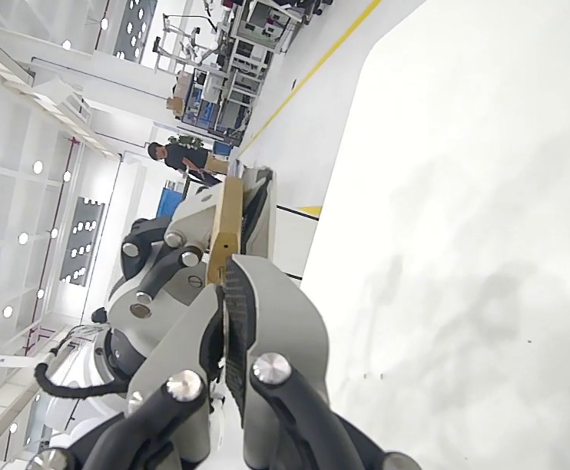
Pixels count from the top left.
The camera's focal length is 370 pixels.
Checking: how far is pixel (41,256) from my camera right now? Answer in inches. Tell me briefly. Pixel (41,256) is at a depth of 225.8 inches.
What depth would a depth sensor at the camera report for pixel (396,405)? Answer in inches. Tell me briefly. The z-distance from the camera to pixel (396,405) is 10.7 inches.
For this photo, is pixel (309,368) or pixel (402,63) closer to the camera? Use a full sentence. When pixel (309,368) and pixel (402,63) are compared by distance to the camera, the closer is pixel (309,368).
